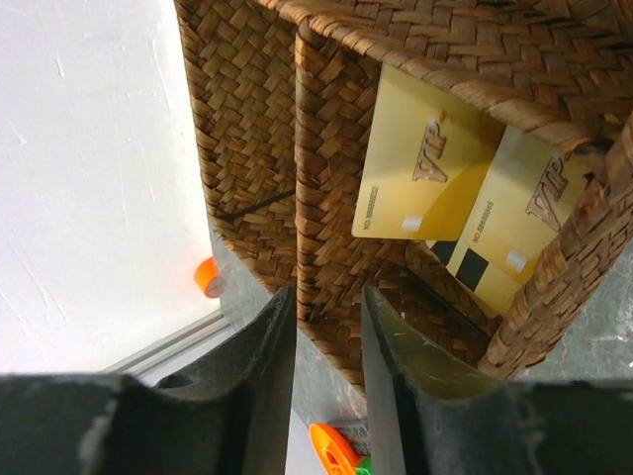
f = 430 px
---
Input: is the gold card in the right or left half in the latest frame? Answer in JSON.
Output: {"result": "right"}
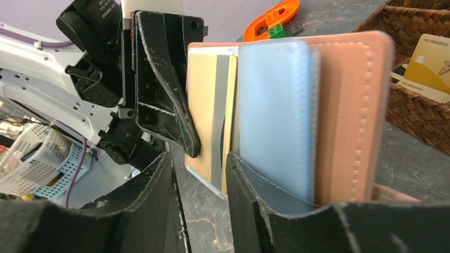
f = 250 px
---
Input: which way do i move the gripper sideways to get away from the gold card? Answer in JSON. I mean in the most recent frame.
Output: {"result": "left"}
